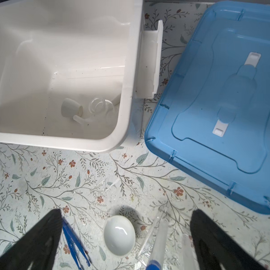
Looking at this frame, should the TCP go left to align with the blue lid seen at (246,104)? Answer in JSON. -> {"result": false}
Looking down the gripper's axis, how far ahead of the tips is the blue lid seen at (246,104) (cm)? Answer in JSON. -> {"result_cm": 20.1}
